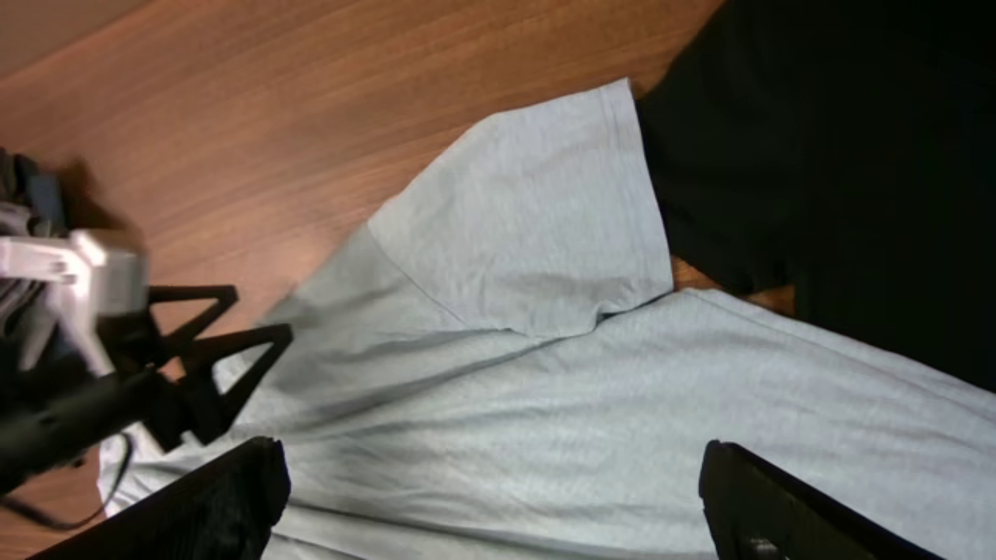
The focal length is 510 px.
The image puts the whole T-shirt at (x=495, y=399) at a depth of 36cm.
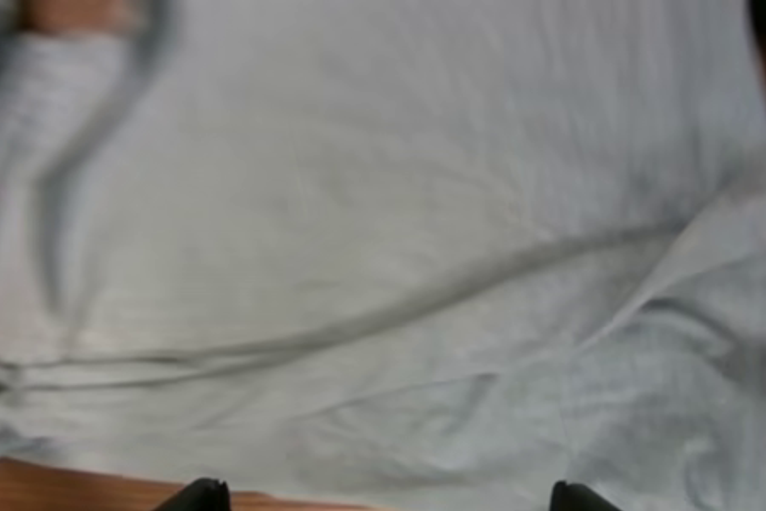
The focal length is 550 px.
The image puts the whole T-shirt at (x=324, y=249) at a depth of 27cm.
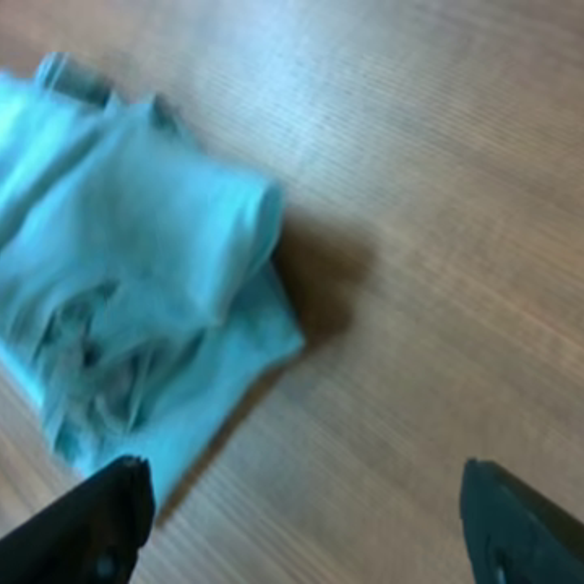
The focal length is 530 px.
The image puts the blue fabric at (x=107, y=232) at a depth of 22cm.
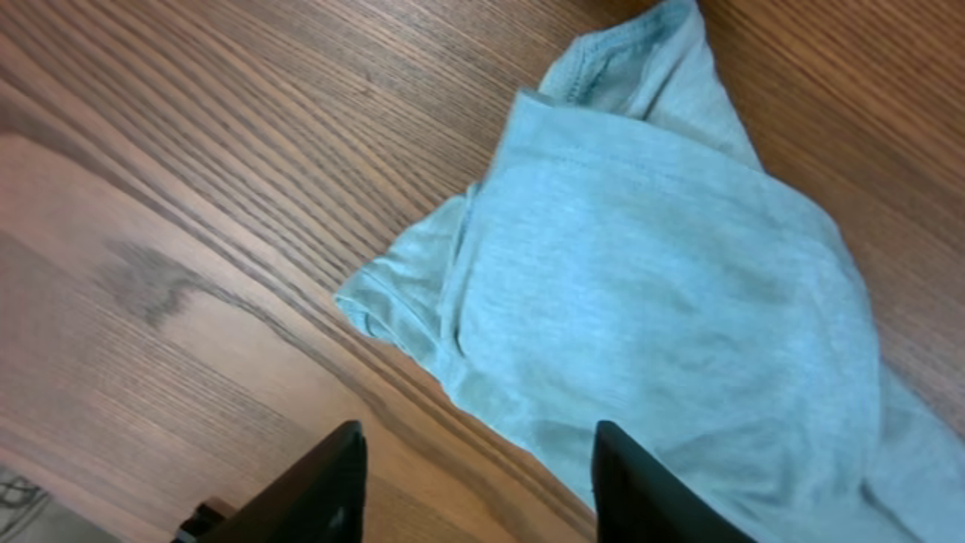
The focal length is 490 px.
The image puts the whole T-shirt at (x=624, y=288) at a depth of 20cm.
